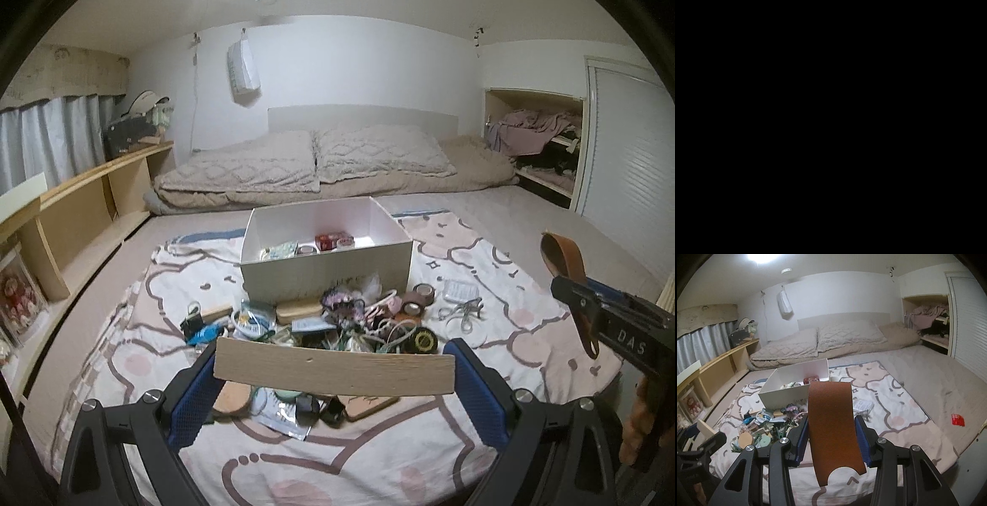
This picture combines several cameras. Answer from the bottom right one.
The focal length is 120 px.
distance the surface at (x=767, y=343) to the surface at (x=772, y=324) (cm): 25.2
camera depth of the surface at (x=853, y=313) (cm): 120.1
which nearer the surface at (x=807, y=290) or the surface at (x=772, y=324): surface at (x=807, y=290)
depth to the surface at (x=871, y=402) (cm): 44.1
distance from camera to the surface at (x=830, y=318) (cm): 122.1
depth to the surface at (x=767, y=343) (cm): 129.8
